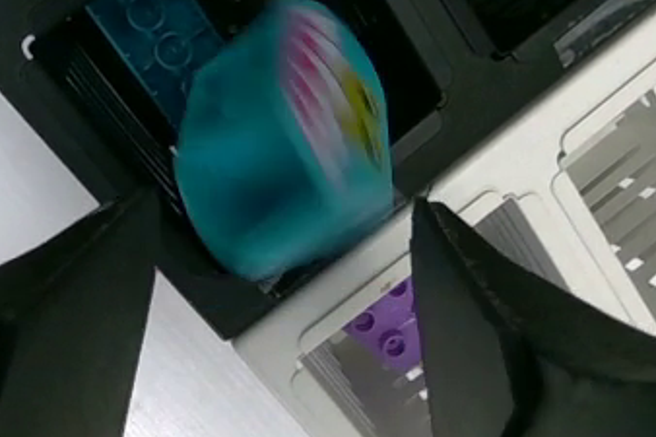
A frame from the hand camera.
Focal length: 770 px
Input: Would the teal brick located at 152,33 be cut away before the middle if you cropped the photo bit by bit from its right side?
(A) yes
(B) no
Output: B
Input: From the camera's view, which side of the purple brick located at 387,323 faces away from the teal brick located at 152,33, right or left, so a sideways reach there won't hit the teal brick located at 152,33?
(A) left
(B) right
Output: B
Input: From the middle of the image, which direction, left or right, should a sideways sweep go so that it reaches the border having never met the black container located at 0,41?
(A) right
(B) left
Output: A
